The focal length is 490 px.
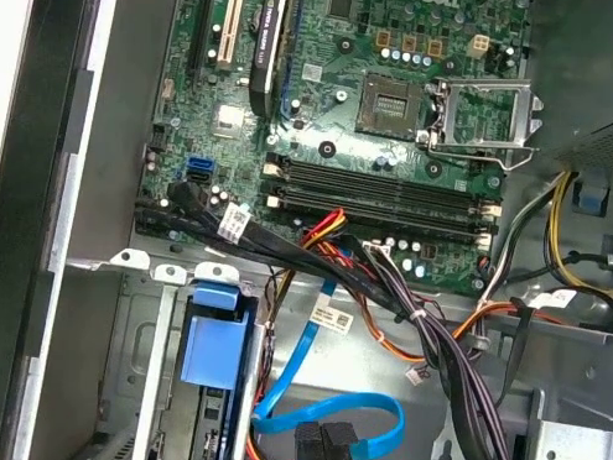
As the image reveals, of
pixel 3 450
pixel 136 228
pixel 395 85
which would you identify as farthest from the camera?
pixel 395 85

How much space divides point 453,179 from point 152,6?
0.223m

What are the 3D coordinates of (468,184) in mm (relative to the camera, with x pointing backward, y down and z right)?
(-349, -31, 113)

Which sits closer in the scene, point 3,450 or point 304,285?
point 3,450

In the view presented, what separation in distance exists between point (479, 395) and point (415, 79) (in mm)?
216

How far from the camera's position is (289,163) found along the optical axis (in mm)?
329

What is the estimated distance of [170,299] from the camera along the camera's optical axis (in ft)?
0.630

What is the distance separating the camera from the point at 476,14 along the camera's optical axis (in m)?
0.360

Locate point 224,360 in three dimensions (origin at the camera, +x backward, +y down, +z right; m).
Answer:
(-0.190, 0.051, -0.032)

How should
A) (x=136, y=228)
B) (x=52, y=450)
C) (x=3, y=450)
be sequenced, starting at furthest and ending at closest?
1. (x=136, y=228)
2. (x=52, y=450)
3. (x=3, y=450)

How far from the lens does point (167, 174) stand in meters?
0.334

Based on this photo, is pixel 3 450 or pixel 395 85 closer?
pixel 3 450

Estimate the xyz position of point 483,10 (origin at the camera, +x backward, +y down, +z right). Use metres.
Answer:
(-0.361, -0.156, 0.126)

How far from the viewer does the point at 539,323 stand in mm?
261

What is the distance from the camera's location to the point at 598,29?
0.285 metres

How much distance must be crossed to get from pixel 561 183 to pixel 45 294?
318 mm

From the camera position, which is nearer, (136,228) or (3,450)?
(3,450)

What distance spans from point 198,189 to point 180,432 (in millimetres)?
148

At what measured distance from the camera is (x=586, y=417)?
0.214 metres

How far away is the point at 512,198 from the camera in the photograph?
1.178ft

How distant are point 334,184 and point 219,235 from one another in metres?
0.099

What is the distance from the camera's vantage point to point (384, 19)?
13.98 inches

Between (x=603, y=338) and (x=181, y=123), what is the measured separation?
0.275 metres
